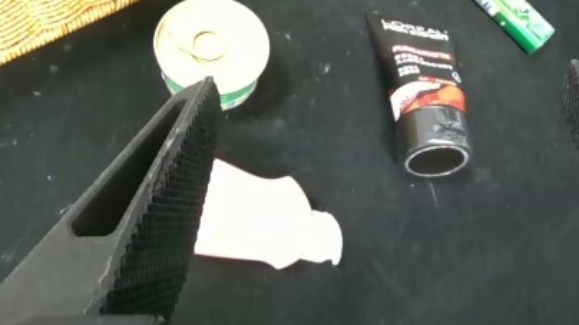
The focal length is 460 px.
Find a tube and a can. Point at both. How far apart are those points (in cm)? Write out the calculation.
Tube: pixel (414, 47), depth ≈ 33.3 cm
Can: pixel (211, 40), depth ≈ 27.4 cm
Difference in the image plane ≈ 12.8 cm
Depth difference = 33.3 - 27.4 = 5.9 cm
Total distance = sqrt(difference in the image plane^2 + depth difference^2) = sqrt(12.8^2 + 5.9^2) = 14.1 cm
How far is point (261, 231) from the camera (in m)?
0.25
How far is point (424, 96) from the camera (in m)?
0.30
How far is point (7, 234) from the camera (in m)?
0.24
